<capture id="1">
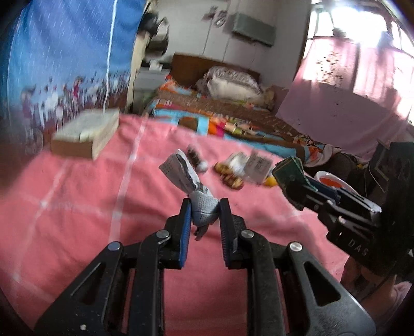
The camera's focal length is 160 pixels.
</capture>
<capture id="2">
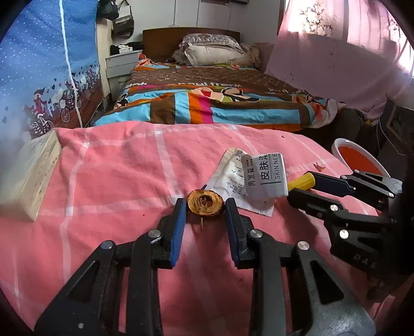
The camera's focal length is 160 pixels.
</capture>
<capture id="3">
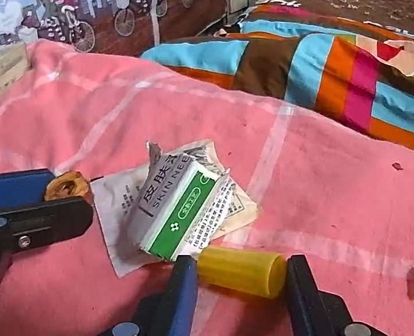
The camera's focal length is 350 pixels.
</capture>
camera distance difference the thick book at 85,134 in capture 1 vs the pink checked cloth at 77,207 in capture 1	0.058 meters.
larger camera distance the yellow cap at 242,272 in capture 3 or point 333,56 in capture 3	Point 333,56 in capture 3.
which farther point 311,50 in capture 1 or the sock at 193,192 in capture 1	Point 311,50 in capture 1.
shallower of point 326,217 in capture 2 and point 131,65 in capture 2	Point 326,217 in capture 2.
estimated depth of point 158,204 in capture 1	0.156 meters.
